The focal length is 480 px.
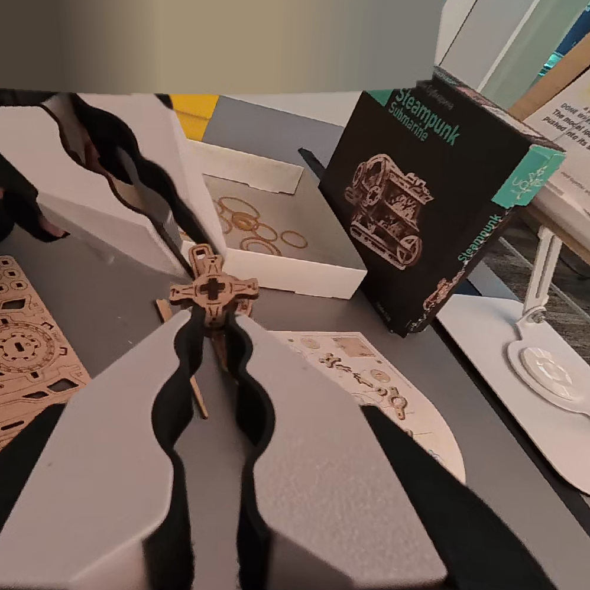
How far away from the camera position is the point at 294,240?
0.490 m

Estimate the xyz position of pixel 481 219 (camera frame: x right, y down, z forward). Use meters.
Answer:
(0.126, -0.049, 0.372)

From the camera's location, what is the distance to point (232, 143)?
622 millimetres

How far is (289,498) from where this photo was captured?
0.073 meters

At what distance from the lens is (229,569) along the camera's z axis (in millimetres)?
212

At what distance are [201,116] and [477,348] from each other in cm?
35.1

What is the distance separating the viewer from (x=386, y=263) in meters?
0.446

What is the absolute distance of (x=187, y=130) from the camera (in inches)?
19.91

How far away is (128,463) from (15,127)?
15.7 centimetres

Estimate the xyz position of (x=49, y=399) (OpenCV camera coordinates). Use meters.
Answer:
(-0.135, 0.058, 0.237)

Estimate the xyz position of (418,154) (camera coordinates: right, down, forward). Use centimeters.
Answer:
(9.4, -10.9, 42.2)

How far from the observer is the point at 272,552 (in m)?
0.066

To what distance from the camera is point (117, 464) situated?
0.245 feet

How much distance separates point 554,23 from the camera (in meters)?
3.239
